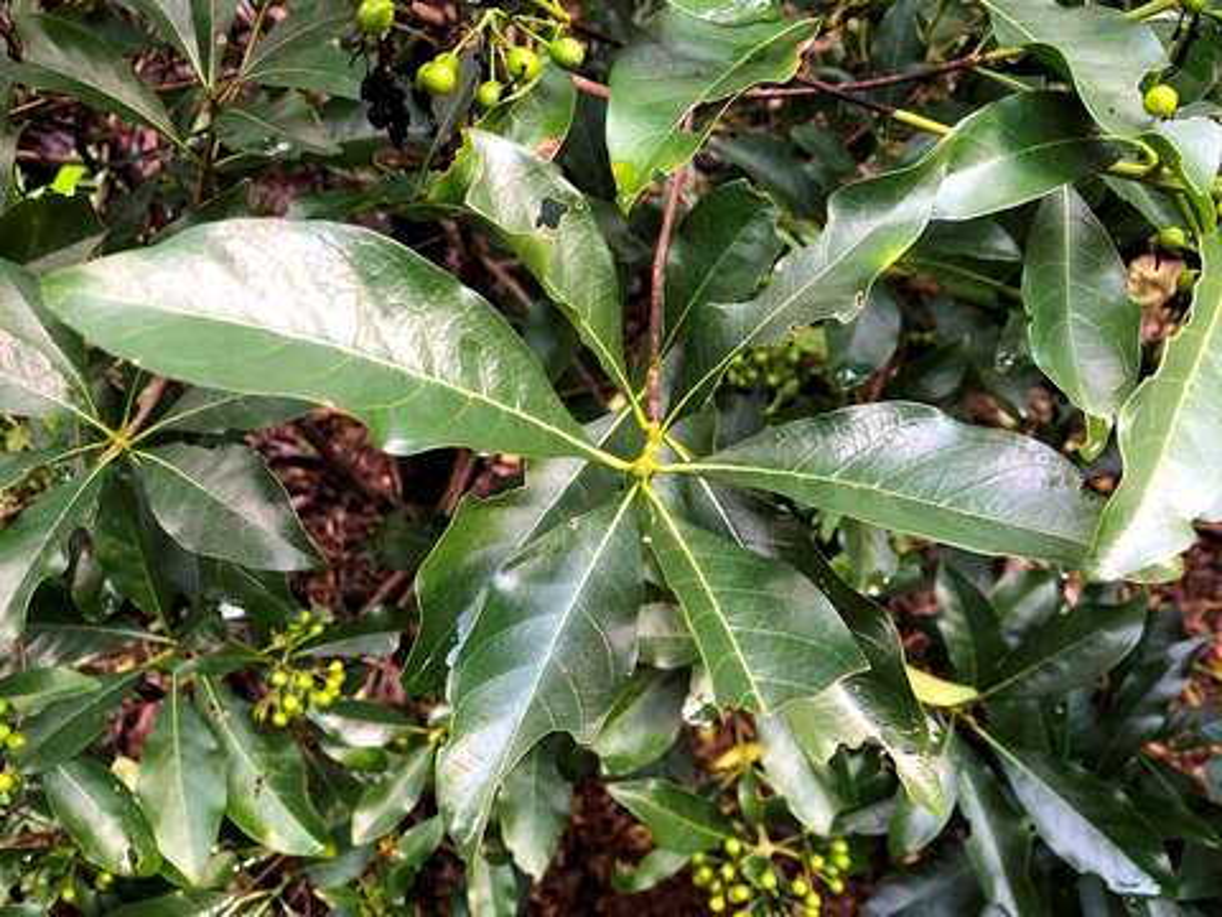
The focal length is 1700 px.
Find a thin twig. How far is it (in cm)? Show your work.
Location: (660, 291)
Edge pixels: (650, 419), (681, 169)
Span in the image = sqrt((681 - 650)^2 + (419 - 169)^2) = 252 px
True span ≈ 6.6 cm
Depth = focal length * true span / span in the image = 1700 * 6.6 / 252 = 44.5 cm
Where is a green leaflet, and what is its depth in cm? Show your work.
Location: (324, 332)
Edge pixels: (49, 276), (579, 429)
Span in the image = sqrt((579 - 49)^2 + (429 - 276)^2) = 552 px
True span ≈ 11.7 cm
Depth = focal length * true span / span in the image = 1700 * 11.7 / 552 = 36.0 cm
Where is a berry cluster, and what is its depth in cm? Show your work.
Location: (299, 678)
Edge pixels: (283, 727), (314, 615)
Span in the image = sqrt((314 - 283)^2 + (727 - 615)^2) = 116 px
True span ≈ 3.8 cm
Depth = focal length * true span / span in the image = 1700 * 3.8 / 116 = 55.7 cm
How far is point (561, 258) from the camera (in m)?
0.402
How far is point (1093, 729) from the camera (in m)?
0.659
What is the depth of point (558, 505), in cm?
43.4
